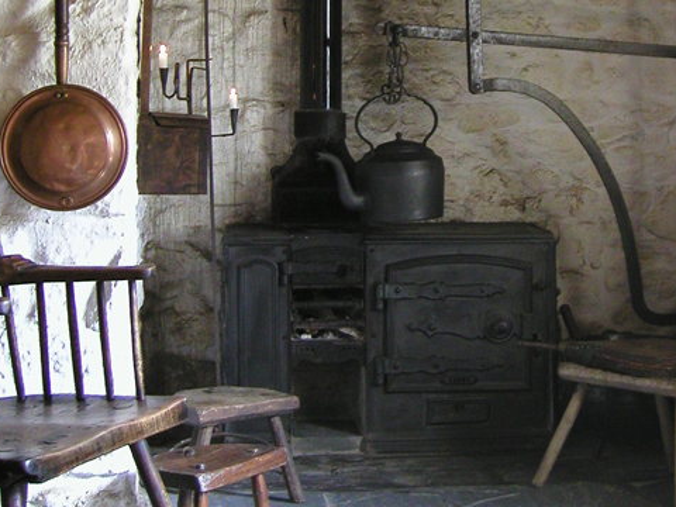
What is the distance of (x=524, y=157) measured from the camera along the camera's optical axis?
12.9ft

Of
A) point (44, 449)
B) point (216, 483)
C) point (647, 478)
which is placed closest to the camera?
point (44, 449)

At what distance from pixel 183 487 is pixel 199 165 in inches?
40.0

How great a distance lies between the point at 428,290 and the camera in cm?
350

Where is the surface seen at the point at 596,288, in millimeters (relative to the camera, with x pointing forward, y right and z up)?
(3990, 951, -127)

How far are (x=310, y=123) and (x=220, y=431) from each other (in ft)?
3.42

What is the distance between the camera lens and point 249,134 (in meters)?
3.87

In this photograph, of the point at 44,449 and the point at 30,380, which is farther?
the point at 30,380

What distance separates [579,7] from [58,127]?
2.13m

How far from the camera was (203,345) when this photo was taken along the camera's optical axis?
3897 mm

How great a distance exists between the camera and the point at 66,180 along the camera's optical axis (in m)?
2.53

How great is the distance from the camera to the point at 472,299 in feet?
11.5

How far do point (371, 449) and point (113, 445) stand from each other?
171 centimetres

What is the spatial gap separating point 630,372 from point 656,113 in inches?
47.6

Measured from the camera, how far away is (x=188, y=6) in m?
3.83

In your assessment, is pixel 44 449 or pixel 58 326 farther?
pixel 58 326

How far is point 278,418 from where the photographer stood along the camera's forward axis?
9.99 ft

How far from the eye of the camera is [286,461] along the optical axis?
2865 mm

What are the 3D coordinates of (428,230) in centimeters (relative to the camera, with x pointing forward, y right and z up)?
(364, 30, 8)

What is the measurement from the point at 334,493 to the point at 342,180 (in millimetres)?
982

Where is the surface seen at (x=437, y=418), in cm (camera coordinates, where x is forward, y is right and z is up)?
(356, 32, -54)

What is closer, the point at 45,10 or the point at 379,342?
the point at 45,10

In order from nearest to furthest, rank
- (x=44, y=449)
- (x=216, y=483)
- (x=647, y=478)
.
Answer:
1. (x=44, y=449)
2. (x=216, y=483)
3. (x=647, y=478)
